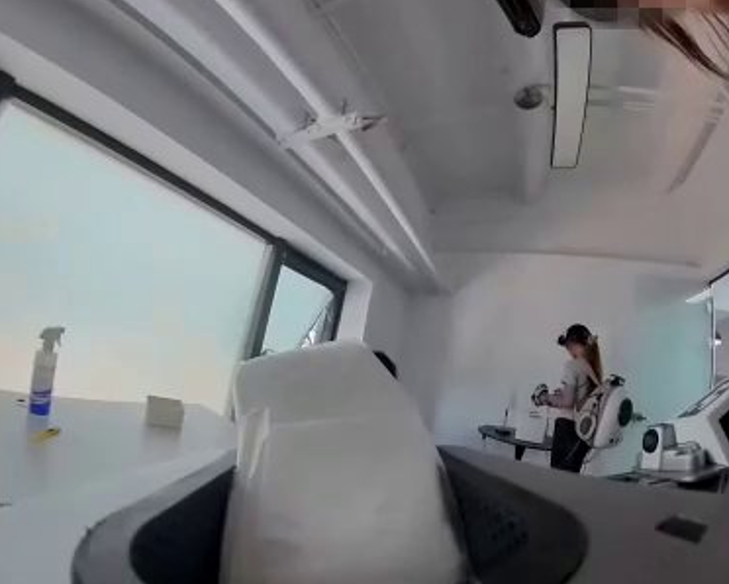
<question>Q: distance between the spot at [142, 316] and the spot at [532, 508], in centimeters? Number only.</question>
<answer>155.4</answer>
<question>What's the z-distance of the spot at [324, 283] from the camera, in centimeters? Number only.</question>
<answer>236.6</answer>
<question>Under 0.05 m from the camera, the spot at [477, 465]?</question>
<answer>No</answer>
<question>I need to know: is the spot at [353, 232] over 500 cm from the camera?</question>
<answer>No</answer>
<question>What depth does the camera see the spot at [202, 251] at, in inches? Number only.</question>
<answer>57.4</answer>
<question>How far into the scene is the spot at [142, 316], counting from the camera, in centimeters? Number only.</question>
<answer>116.6</answer>
